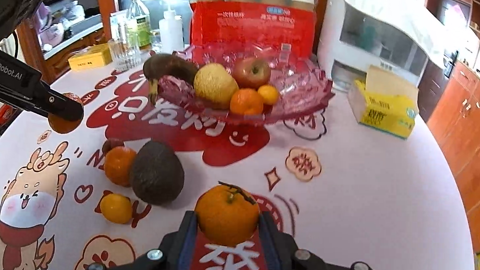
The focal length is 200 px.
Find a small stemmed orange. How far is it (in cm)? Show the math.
Position in the image: (227, 215)
Opposite edges: (209, 189), (246, 240)
Size in the image = sqrt((246 - 209)^2 + (240 - 189)^2) = 63 px
Physical size ≈ 3.7 cm
Distance = focal length * physical size / size in the image = 200 * 3.7 / 63 = 11.7 cm
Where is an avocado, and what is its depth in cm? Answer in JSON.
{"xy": [156, 172], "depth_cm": 17.4}
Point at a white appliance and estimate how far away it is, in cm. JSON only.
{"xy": [375, 31], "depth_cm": 25.6}
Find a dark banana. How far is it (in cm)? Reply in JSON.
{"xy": [170, 66], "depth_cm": 25.0}
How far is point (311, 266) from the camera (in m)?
0.07
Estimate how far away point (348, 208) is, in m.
0.21
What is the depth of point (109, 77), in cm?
41.0
